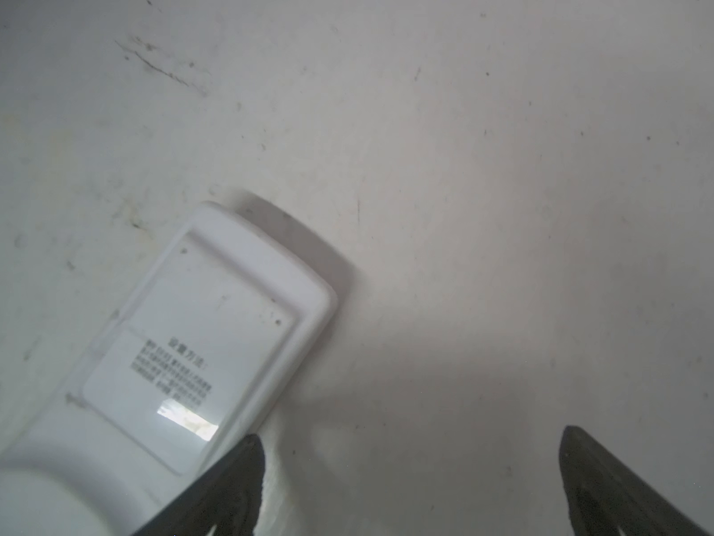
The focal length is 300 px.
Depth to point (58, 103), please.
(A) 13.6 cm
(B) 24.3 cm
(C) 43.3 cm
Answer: (A) 13.6 cm
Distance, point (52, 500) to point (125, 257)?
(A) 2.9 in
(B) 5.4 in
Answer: (A) 2.9 in
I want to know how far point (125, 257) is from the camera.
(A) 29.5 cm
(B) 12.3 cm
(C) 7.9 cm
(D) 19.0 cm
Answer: (B) 12.3 cm
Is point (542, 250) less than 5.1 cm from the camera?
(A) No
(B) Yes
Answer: (A) No
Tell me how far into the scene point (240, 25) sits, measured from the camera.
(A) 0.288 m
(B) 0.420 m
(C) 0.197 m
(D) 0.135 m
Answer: (D) 0.135 m
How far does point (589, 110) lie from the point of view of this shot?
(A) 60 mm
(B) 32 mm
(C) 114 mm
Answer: (C) 114 mm
